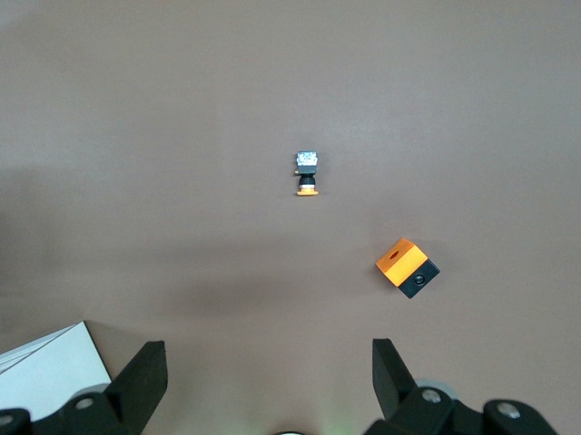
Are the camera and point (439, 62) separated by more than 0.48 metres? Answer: Yes
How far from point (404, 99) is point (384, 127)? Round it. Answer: Approx. 0.06 metres
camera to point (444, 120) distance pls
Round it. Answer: Approx. 0.63 metres
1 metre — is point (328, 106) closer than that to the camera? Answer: Yes
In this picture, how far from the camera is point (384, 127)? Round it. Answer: Approx. 0.64 metres
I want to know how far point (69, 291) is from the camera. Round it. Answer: Approx. 0.69 metres
